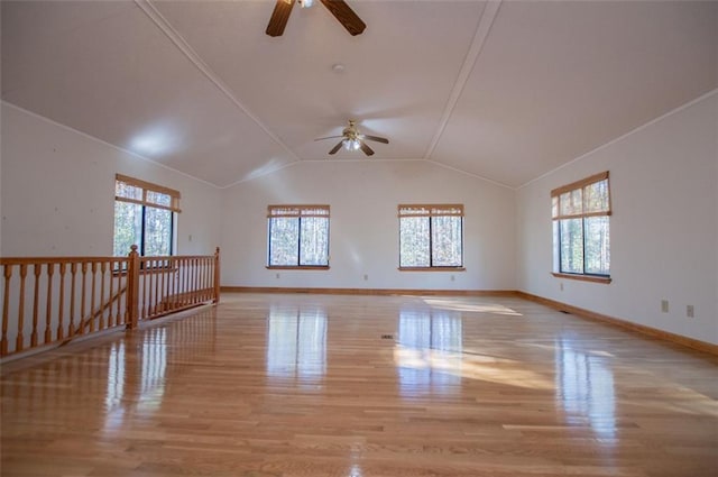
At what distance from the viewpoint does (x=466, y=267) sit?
25.3 feet

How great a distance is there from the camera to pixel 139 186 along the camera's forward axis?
18.6 ft

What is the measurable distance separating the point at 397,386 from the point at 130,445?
1634 millimetres

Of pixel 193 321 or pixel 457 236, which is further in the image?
pixel 457 236

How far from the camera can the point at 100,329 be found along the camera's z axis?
381cm

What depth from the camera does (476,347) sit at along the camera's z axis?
3.48m

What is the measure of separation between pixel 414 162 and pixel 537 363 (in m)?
5.78

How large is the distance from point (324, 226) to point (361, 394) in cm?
600

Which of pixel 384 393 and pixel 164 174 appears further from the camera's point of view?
pixel 164 174

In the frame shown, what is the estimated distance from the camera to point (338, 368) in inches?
112

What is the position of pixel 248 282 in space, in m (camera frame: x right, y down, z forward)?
(-2.68, 1.06, 8.14)

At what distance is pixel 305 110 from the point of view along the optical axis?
511 centimetres

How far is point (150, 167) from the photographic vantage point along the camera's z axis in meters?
5.90

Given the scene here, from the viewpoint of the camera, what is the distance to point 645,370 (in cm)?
278

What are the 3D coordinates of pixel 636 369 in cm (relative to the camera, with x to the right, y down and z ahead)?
(233, 110, 281)

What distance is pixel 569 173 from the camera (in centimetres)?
556

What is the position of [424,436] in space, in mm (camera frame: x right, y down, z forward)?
(352, 1060, 1800)

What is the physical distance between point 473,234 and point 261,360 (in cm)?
602

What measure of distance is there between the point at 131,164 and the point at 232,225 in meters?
3.00

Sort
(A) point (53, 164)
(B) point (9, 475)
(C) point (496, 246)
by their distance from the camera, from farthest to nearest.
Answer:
(C) point (496, 246), (A) point (53, 164), (B) point (9, 475)

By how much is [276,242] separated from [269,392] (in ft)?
19.9

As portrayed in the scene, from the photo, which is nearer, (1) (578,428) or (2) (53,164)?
(1) (578,428)

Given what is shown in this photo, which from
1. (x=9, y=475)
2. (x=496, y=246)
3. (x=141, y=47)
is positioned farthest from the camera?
(x=496, y=246)
